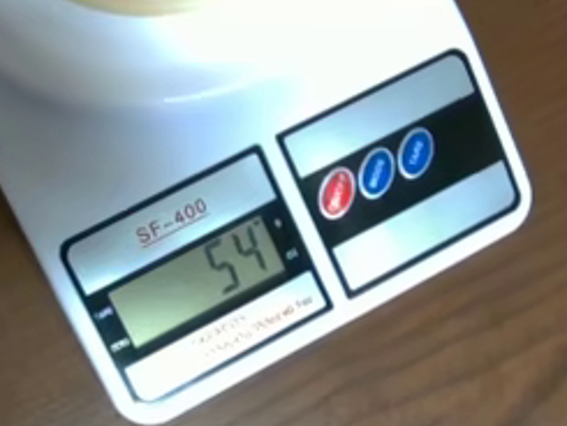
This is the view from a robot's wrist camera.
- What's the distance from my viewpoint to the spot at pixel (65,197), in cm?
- It's about 21.1 cm away.
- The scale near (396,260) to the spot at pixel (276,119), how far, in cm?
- Estimated: 5.9 cm.
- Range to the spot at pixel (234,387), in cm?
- Depth: 24.0 cm.
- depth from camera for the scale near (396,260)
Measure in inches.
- 9.6 in, roughly.
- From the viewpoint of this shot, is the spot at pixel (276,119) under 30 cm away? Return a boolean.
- true
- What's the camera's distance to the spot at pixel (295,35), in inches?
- 9.0 in, roughly.
